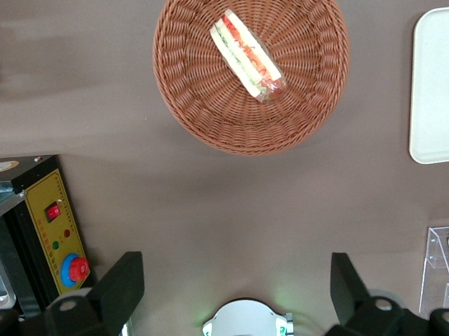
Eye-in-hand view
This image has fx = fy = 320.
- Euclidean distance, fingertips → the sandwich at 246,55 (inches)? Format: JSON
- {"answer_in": 12.9}
